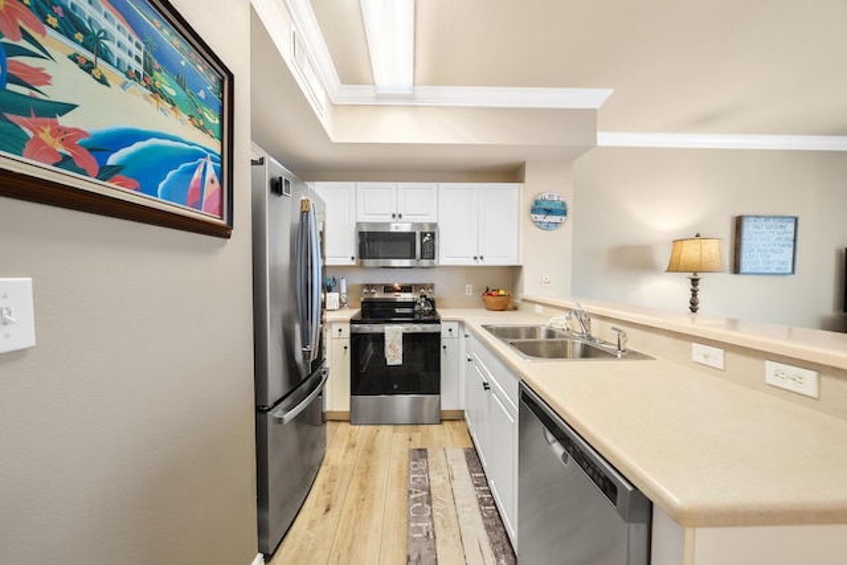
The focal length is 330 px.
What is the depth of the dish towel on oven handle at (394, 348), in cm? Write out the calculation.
Edges: (393, 326), (393, 365)
True size ≈ 33.0 cm
Apparent size = 365 − 326 = 39 px
Depth = focal length × true size / apparent size = 330 × 33.0 / 39 = 279.2 cm
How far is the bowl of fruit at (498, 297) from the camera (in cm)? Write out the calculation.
Edges: (482, 299), (511, 299)
True size ≈ 29.0 cm
Apparent size = 511 − 482 = 29 px
Depth = focal length × true size / apparent size = 330 × 29.0 / 29 = 330.0 cm
